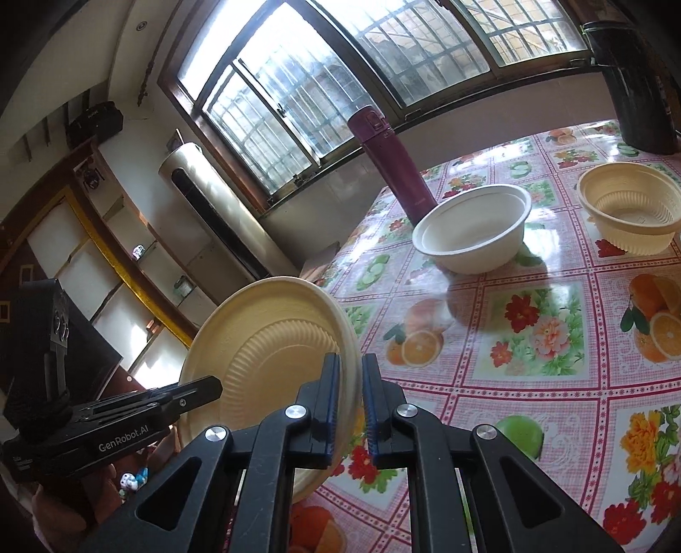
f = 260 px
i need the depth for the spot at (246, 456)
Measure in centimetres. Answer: About 6.3 centimetres from the camera.
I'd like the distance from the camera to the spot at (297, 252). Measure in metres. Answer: Its depth is about 2.155 metres.
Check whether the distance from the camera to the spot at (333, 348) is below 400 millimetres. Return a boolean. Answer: True
